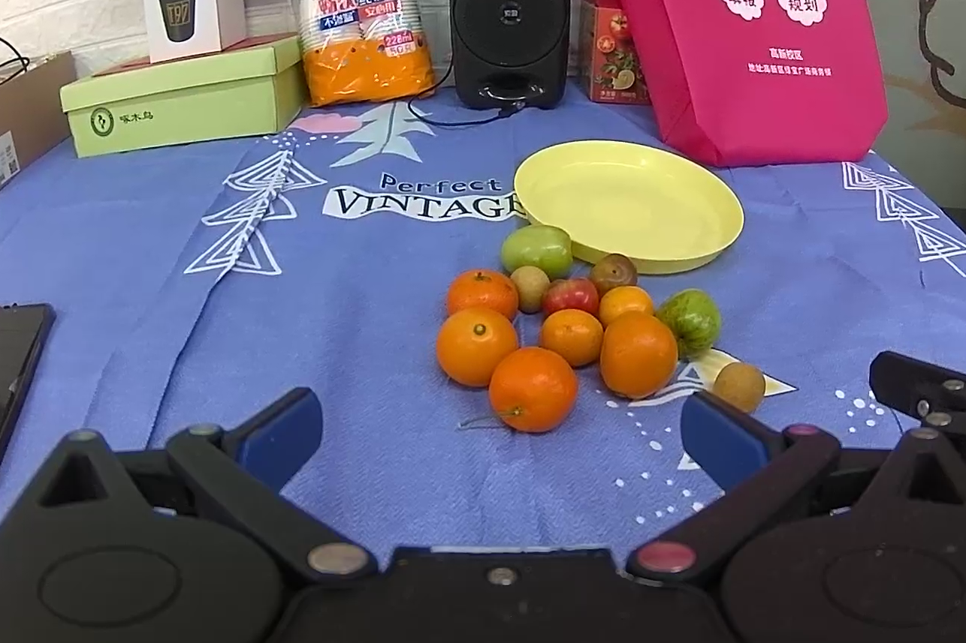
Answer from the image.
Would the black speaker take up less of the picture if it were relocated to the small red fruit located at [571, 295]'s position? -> No.
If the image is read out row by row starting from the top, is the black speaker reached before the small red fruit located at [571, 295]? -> Yes.
